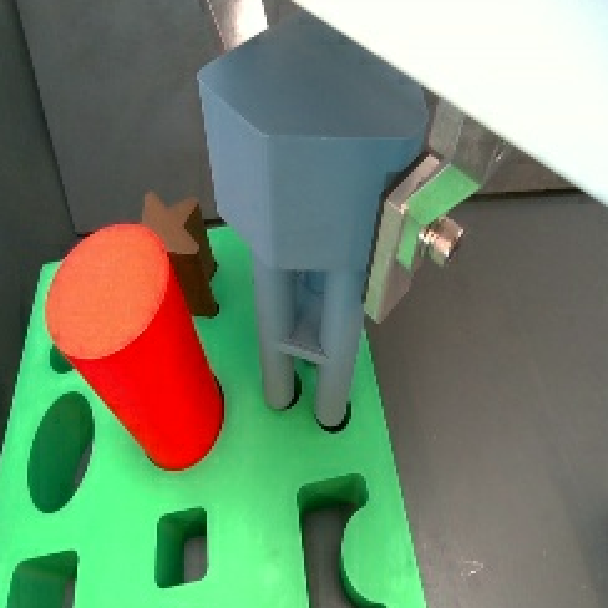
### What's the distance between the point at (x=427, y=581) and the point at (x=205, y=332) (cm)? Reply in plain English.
Straight-line distance, the point at (x=427, y=581) to the point at (x=205, y=332): 18.2 cm.

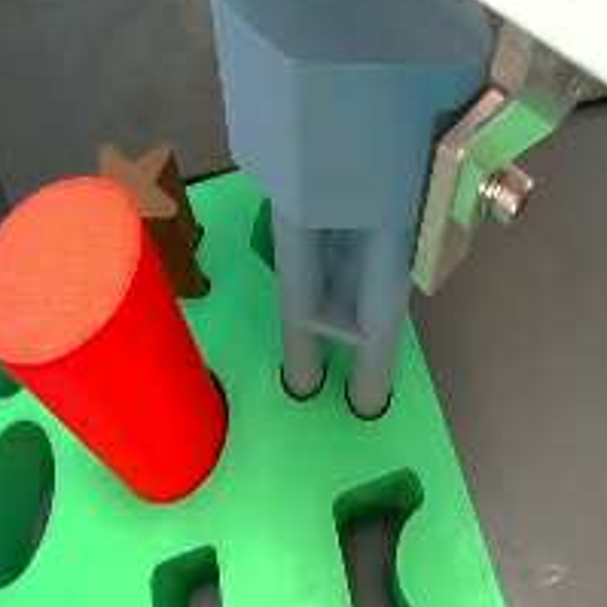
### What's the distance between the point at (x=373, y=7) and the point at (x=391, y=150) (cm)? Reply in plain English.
Straight-line distance, the point at (x=373, y=7) to the point at (x=391, y=150): 3.0 cm.

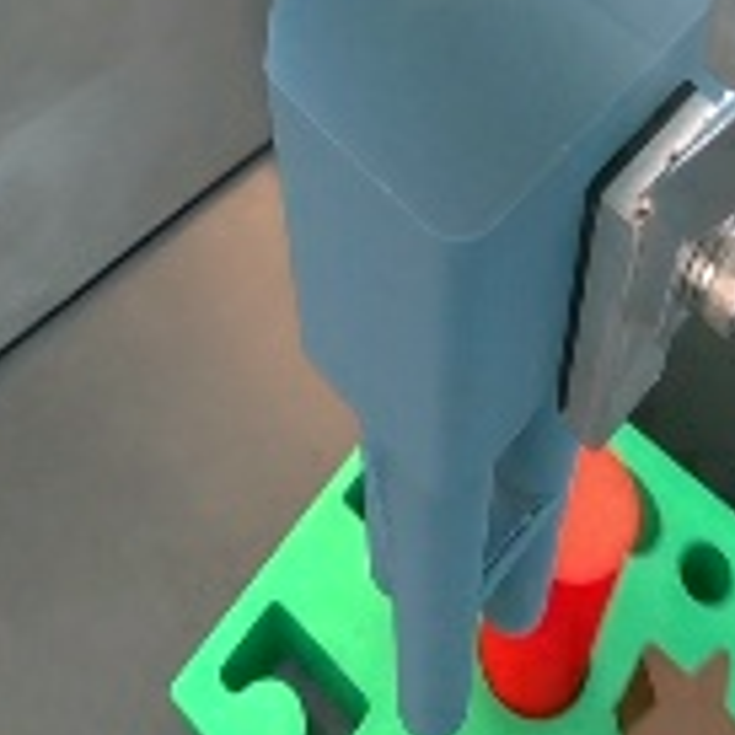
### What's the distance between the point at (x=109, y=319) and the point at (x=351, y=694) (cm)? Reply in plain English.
Straight-line distance, the point at (x=109, y=319) to the point at (x=351, y=694): 25.6 cm.

